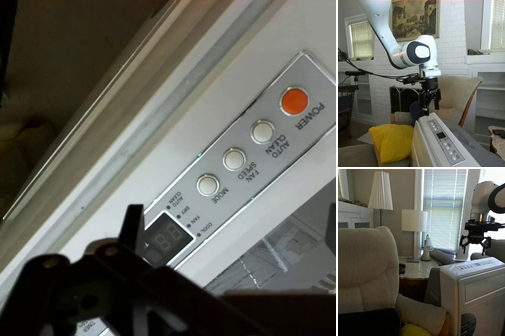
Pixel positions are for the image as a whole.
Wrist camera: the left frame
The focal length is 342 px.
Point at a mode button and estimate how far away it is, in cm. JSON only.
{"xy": [208, 185], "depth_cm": 23.5}
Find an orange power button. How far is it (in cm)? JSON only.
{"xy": [294, 101], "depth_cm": 21.0}
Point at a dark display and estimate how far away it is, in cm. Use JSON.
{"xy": [165, 238], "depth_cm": 25.3}
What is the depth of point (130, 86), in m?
0.307
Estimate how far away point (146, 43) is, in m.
0.341
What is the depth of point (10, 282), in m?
0.306
